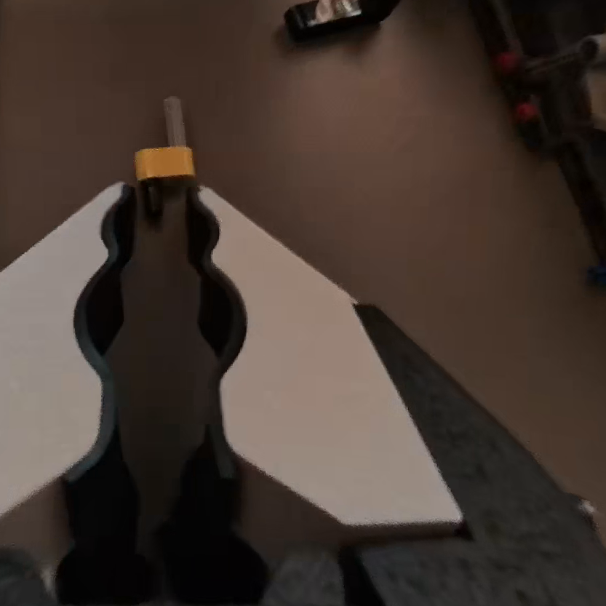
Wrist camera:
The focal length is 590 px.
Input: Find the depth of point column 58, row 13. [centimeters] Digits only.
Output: 14.9
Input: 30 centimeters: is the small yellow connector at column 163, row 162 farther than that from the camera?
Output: No.
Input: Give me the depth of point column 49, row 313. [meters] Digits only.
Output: 0.087
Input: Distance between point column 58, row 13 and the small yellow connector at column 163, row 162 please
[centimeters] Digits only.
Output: 5.6
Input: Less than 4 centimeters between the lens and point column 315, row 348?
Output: No.
